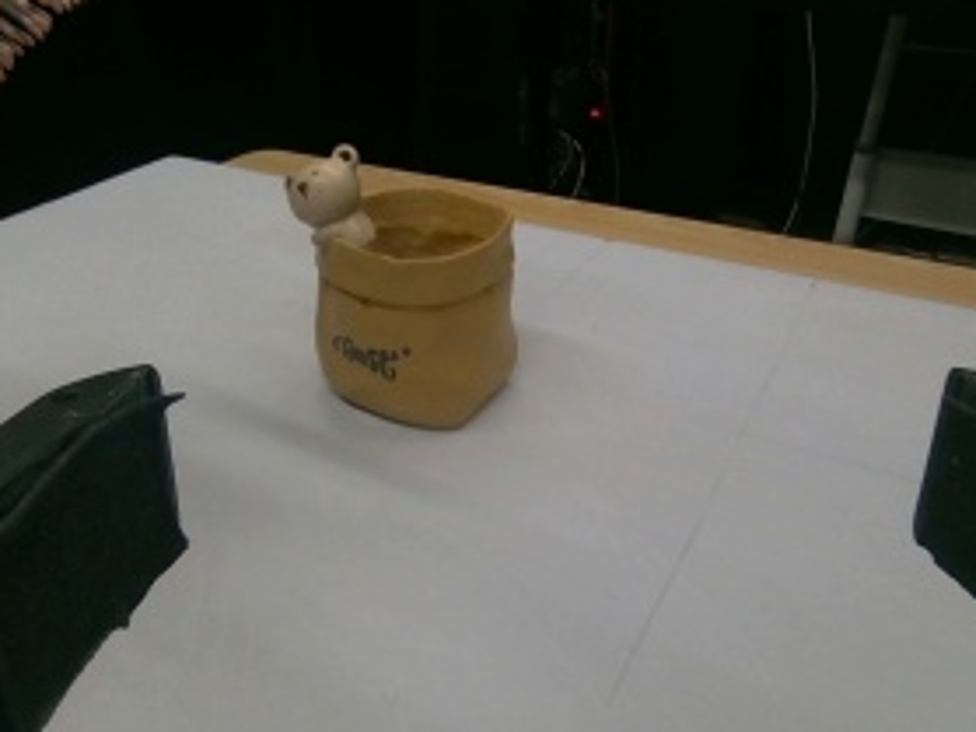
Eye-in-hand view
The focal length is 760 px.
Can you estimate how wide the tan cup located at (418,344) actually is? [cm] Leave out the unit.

7.5

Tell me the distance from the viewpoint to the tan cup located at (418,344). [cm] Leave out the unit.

28.6

